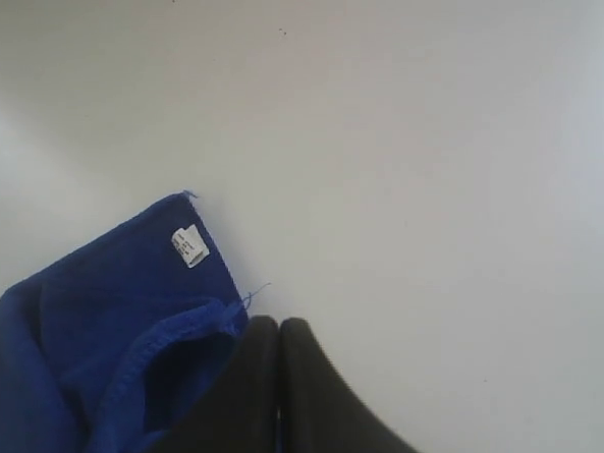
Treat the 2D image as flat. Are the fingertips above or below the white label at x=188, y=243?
below

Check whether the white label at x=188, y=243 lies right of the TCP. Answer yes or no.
no

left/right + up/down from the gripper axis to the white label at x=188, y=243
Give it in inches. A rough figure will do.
2 in left; 2 in down

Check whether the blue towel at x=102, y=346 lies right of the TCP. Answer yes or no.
no

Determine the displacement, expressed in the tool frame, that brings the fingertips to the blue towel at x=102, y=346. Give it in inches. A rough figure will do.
4 in left; 5 in down; 7 in forward

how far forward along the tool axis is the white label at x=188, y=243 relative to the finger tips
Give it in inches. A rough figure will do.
8 in

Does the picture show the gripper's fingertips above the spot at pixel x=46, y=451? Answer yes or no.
yes

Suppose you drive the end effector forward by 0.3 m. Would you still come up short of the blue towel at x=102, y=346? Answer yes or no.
no

